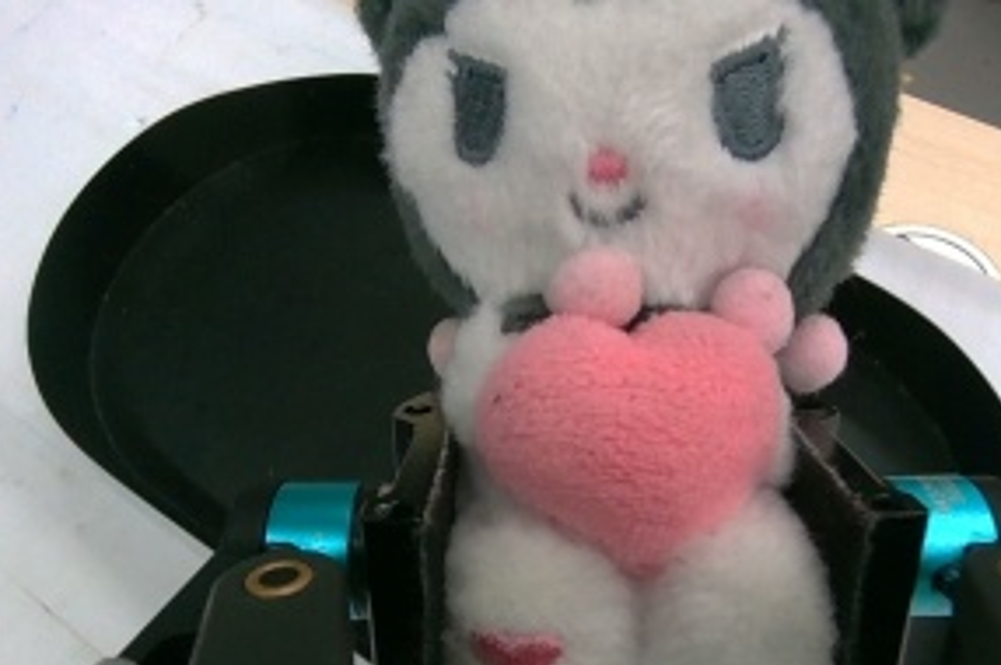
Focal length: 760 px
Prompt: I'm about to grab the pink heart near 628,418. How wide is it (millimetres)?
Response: 27 mm.

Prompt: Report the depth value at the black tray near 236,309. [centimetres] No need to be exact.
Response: 26 cm.

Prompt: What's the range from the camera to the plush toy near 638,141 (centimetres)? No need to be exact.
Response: 8 cm.

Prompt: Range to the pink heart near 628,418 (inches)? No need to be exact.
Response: 3 in.

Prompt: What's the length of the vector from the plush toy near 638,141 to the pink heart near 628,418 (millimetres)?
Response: 28 mm.

